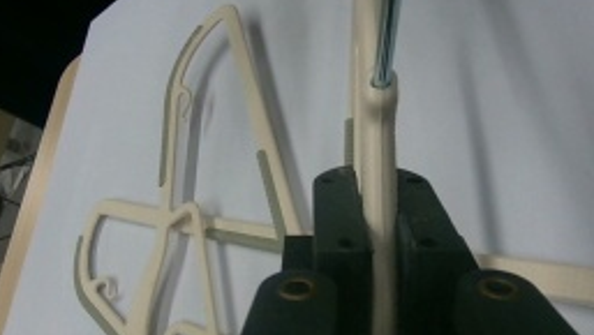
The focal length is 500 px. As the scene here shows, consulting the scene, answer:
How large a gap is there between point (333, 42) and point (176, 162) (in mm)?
133

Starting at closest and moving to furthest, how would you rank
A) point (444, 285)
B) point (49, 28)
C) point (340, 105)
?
1. point (444, 285)
2. point (340, 105)
3. point (49, 28)

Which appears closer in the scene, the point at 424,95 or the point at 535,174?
the point at 535,174

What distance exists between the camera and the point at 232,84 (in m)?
0.33

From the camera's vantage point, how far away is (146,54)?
1.449ft

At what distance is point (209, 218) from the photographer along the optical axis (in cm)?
28.7

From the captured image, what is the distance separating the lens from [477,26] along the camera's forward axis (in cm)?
22.4

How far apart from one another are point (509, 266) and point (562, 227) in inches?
0.87

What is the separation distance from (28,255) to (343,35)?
321mm

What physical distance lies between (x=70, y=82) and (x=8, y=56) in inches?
32.97

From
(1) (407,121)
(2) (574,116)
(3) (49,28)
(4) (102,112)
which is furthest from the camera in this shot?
(3) (49,28)

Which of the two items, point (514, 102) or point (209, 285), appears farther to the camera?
point (209, 285)

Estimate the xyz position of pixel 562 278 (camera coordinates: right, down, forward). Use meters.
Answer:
(0.086, 0.036, 0.156)

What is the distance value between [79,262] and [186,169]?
0.337ft

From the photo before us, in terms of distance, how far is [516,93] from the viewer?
0.647 ft

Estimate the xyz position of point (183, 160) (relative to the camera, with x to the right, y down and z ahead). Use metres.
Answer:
(-0.074, -0.004, 0.333)

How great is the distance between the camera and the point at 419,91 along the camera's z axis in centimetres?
23.0

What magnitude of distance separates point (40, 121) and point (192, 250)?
1.23 metres

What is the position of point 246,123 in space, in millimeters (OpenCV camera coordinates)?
(-30, -27, 306)

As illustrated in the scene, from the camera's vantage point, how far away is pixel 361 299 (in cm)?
7.9

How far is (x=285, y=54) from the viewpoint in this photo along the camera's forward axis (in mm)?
309

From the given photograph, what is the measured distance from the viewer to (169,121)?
0.36 metres

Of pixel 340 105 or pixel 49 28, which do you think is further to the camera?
pixel 49 28
